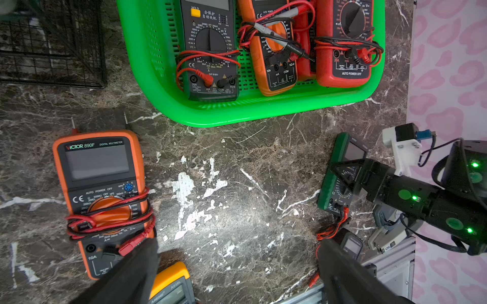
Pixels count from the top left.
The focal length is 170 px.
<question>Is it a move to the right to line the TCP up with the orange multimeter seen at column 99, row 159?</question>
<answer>No.</answer>
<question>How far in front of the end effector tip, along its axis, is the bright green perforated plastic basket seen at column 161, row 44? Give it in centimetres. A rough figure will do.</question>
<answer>Approx. 21 cm.</answer>
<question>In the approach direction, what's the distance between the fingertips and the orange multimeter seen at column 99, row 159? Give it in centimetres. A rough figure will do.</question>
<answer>Approx. 11 cm.</answer>
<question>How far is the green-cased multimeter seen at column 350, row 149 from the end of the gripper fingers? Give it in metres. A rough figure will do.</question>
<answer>Approx. 0.38 m.</answer>
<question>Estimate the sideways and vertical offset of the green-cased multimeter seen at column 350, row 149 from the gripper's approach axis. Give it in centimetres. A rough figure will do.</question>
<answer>Right: 25 cm, then down: 8 cm.</answer>
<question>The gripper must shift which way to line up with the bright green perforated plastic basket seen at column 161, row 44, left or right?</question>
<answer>Left.</answer>
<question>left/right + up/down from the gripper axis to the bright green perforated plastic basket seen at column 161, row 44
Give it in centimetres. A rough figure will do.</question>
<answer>Left: 11 cm, then up: 11 cm.</answer>
